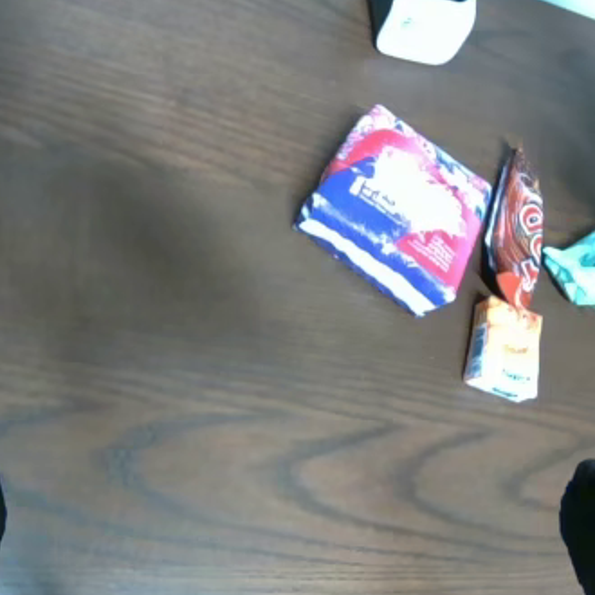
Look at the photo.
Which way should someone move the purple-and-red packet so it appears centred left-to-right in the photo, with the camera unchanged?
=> left
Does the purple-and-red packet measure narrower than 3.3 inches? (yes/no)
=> no
